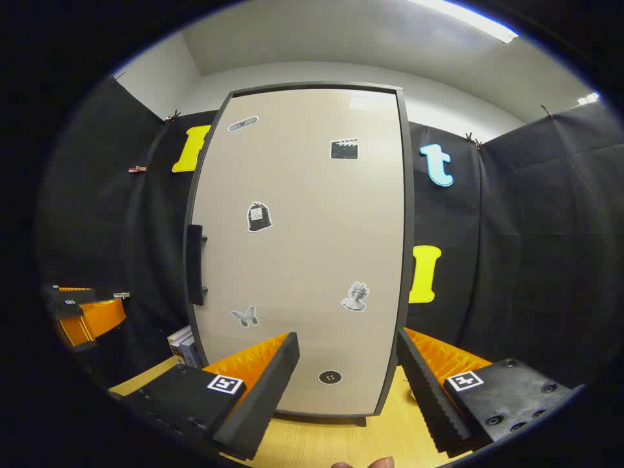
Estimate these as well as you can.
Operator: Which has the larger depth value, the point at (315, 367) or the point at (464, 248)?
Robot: The point at (464, 248), by depth.
